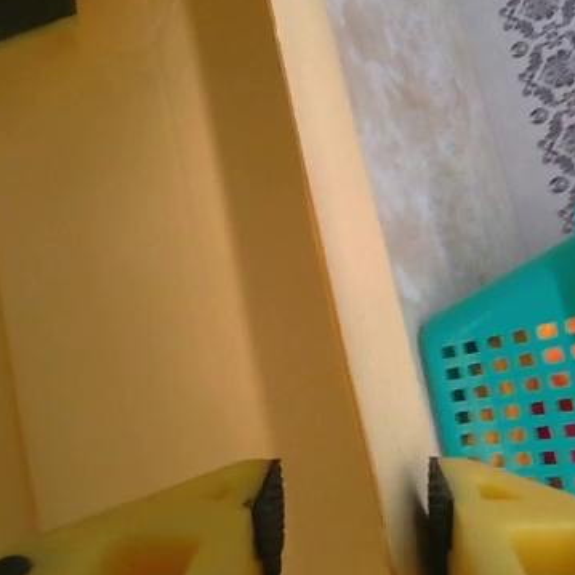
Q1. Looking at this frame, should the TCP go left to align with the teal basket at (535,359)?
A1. No.

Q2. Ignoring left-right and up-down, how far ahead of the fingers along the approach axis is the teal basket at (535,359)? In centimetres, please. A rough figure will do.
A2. Around 16cm to go.

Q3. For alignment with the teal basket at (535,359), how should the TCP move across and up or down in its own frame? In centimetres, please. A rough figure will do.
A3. It's 8cm right and 9cm down in the gripper's frame.

